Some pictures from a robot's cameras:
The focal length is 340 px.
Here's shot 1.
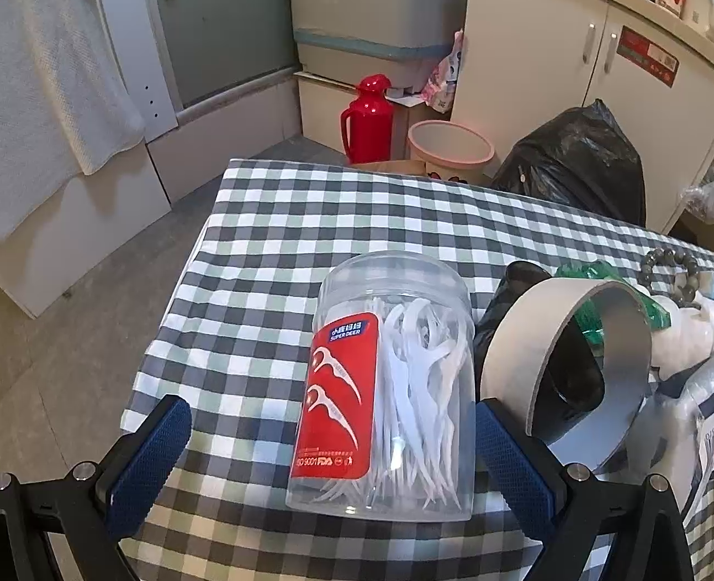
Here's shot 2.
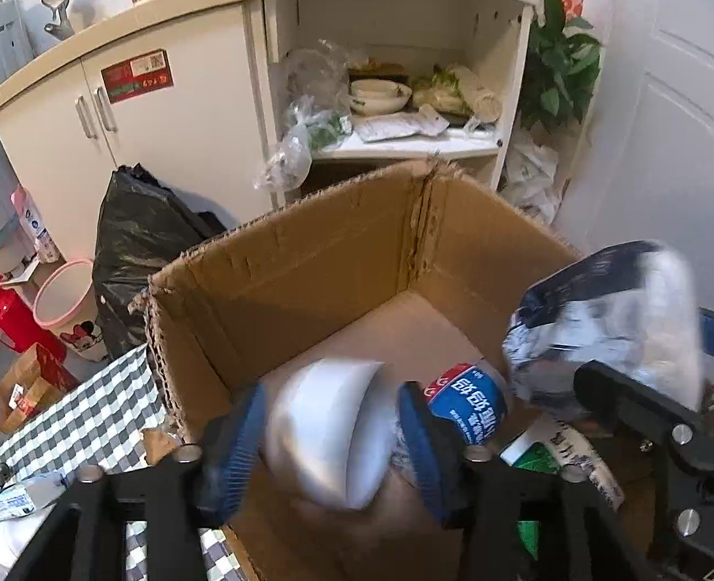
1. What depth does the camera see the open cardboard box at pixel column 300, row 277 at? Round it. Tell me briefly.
The open cardboard box at pixel column 300, row 277 sits about 9 in away.
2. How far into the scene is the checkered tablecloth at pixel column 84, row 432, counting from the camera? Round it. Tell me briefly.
7 in from the camera.
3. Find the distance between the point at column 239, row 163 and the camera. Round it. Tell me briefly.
It's 23 in away.
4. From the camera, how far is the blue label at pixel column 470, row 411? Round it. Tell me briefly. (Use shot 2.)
Roughly 8 in.
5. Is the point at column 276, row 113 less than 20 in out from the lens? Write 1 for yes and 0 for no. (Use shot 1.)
0
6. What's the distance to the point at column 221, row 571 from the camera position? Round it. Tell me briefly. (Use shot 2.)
That's 5 in.
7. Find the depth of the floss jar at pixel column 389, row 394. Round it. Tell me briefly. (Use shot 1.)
Depth: 4 in.
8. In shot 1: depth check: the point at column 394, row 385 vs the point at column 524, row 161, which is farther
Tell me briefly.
I'd go with the point at column 524, row 161.
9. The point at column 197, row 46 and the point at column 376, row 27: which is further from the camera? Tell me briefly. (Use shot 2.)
The point at column 376, row 27, it's more distant.
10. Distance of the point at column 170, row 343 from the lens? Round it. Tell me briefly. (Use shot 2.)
About 6 in.
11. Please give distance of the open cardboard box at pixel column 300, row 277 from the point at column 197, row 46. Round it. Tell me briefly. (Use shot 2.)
roughly 19 in
